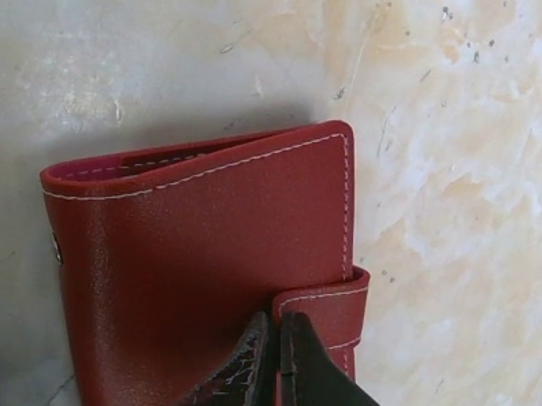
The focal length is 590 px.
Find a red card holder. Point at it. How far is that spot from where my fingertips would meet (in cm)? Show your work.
Where the fingertips would meet: at (280, 322), depth ≈ 14.9 cm
Red card holder: at (200, 226), depth ≈ 13.1 cm
Forward = object depth - fingertip depth = 13.1 - 14.9 = -1.8 cm
Right of the fingertips ≈ -1.7 cm
Down from the fingertips ≈ -2.4 cm
Distance = sqrt(forward^2 + right^2 + down^2) = sqrt((-1.8)^2 + (-1.7)^2 + (-2.4)^2) = 3.4 cm
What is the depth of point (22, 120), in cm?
11.6
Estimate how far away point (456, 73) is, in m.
0.18
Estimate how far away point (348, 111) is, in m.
0.16
